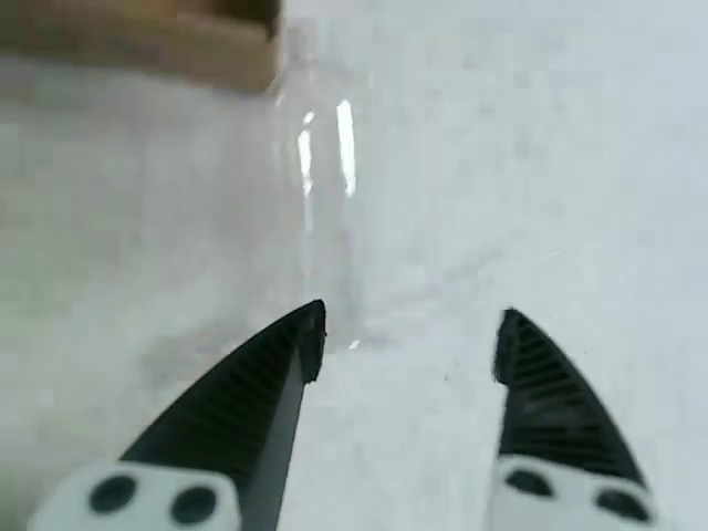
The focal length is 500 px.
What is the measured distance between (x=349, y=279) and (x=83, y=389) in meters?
0.108

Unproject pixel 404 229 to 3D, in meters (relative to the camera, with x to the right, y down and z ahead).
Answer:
(0.018, -0.016, 0.218)

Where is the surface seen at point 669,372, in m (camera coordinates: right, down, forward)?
(0.147, 0.051, 0.241)

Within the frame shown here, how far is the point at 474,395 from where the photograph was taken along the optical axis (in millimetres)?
216

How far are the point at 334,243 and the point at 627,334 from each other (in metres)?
0.147

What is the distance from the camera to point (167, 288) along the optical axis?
19.4 centimetres

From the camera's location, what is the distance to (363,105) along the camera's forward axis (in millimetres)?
221

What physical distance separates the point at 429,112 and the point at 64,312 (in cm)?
17.2

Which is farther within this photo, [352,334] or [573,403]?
[352,334]

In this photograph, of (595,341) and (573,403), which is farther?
(595,341)

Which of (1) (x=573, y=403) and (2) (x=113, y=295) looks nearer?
(1) (x=573, y=403)

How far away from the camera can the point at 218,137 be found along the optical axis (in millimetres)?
205

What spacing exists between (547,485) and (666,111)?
0.252 m

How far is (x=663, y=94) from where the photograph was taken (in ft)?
0.854

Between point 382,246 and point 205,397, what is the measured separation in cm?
12.7

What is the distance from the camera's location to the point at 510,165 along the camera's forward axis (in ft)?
0.769

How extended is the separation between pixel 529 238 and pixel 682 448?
12.5 centimetres

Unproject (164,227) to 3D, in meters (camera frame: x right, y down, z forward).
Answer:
(-0.079, -0.015, 0.197)

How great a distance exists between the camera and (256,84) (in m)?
0.205

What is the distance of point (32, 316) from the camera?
0.183 meters

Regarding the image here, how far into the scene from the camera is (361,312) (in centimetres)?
20.9
